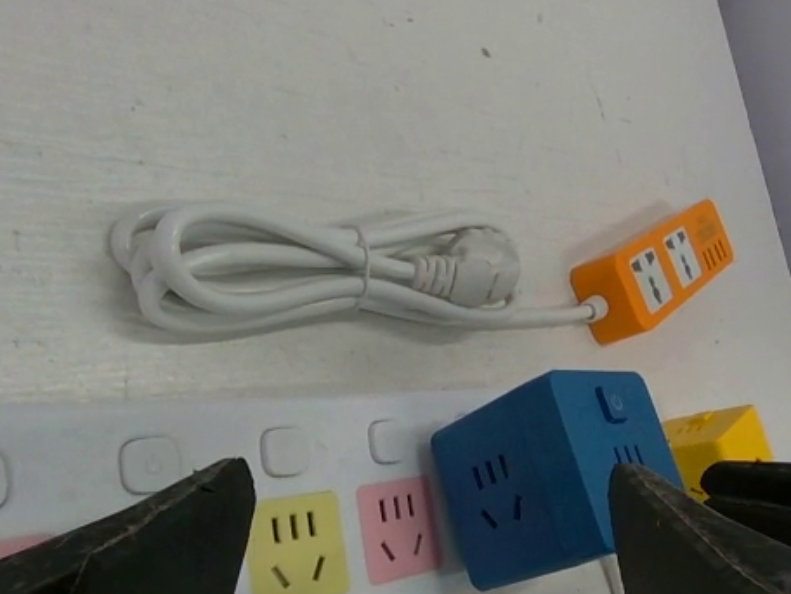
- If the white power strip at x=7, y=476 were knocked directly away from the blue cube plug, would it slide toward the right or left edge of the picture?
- Left
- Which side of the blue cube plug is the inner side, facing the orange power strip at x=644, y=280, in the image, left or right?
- Right
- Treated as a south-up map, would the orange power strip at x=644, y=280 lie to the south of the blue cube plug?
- Yes
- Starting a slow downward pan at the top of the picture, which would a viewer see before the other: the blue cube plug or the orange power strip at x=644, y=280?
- The orange power strip
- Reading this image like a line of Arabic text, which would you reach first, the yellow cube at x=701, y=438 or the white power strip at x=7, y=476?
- The yellow cube
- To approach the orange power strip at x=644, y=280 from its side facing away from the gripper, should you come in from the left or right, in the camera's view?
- Right
